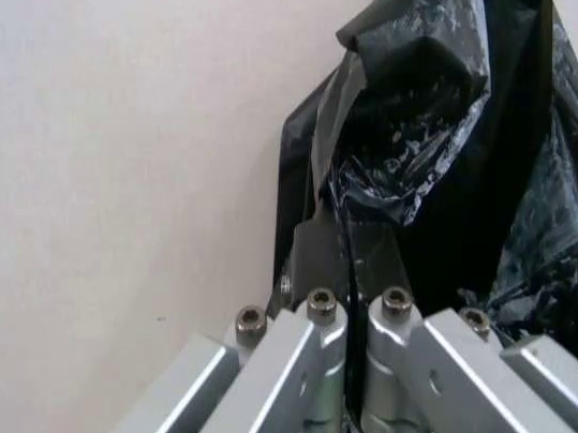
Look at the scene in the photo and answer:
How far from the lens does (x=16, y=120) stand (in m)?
0.25

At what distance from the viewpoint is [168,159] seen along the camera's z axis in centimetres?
27.3

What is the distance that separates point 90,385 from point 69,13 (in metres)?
0.26

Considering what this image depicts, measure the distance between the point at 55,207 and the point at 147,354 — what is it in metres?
0.13

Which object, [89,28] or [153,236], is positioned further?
[153,236]

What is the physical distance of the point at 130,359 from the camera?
34.1 centimetres

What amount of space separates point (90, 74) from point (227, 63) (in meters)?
0.09

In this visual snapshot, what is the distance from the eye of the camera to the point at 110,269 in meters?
0.30

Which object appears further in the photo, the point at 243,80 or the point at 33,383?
the point at 33,383

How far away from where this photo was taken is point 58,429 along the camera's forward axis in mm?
361

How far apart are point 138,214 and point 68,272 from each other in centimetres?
7.3

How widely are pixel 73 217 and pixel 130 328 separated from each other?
0.09 meters

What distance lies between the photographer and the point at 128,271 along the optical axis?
30.5 centimetres

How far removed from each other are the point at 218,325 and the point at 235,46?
196 mm

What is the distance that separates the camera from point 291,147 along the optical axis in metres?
0.27

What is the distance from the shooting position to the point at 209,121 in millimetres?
266

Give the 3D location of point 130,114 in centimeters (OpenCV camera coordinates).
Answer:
(-11.5, -5.6, 25.6)

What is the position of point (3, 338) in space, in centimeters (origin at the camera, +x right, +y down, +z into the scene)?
(-24.8, 7.9, 31.2)

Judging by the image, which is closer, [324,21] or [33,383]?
[324,21]

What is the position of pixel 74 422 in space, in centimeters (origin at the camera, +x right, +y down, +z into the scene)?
(-21.7, 15.7, 36.1)

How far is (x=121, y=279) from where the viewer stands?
30.7 centimetres
